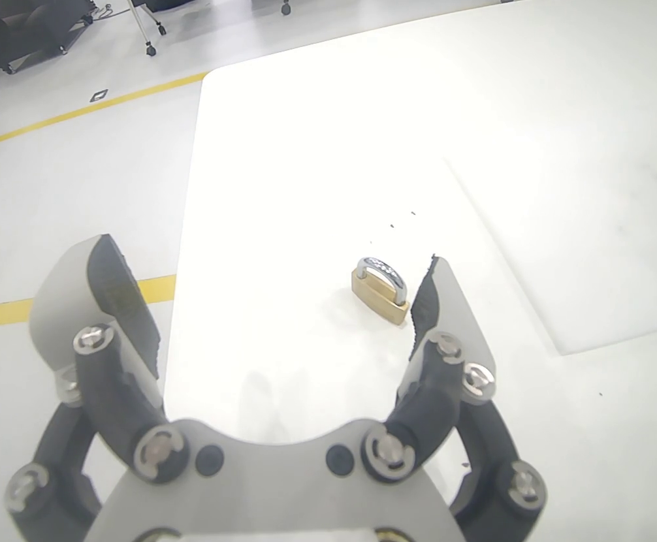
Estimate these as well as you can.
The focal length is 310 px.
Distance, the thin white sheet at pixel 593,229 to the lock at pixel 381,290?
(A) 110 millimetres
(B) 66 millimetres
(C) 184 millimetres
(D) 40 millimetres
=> C
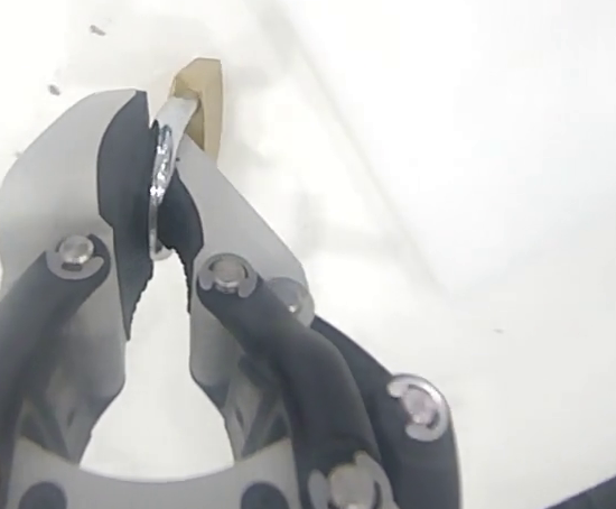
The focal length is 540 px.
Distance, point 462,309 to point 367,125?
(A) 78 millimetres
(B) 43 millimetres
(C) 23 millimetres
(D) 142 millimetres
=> A
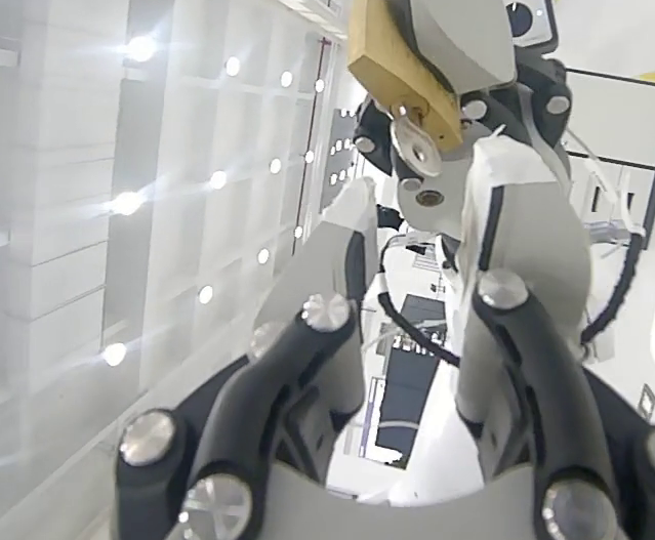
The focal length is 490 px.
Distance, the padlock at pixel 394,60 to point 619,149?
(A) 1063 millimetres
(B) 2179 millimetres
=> B
